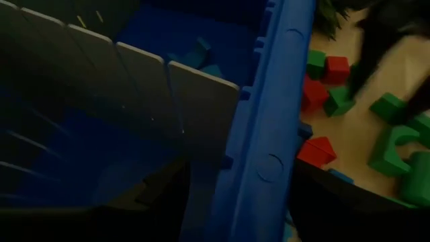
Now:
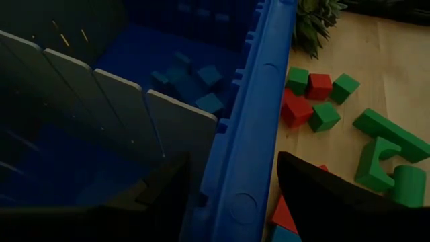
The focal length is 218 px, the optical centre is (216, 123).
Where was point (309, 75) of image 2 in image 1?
[326, 58]
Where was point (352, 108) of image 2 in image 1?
[369, 92]
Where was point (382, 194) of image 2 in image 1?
[394, 179]
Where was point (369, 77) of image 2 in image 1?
[390, 60]
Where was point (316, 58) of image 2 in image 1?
[334, 39]
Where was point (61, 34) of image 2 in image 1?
[78, 16]
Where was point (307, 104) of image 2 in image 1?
[322, 88]
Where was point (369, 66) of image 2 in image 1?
hidden
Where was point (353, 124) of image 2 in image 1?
[370, 108]
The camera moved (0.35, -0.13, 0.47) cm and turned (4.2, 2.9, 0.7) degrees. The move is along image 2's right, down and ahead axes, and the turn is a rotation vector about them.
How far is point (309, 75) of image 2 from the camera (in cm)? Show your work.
Same point in image 1: (326, 58)
Lens distortion: small
Corrected for the turn = (326, 58) rotated by (-4.2, -2.9, -0.7) degrees = (310, 75)
Shift in x = 310 - 309 = 1 px, too small to triangulate
Depth ≈ 33.5 cm
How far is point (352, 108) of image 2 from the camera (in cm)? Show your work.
Same point in image 1: (369, 92)
Lens distortion: small
Corrected for the turn = (369, 92) rotated by (-4.2, -2.9, -0.7) degrees = (352, 107)
Shift in y = 107 - 108 = -1 px, too small to triangulate
Depth ≈ 33.6 cm
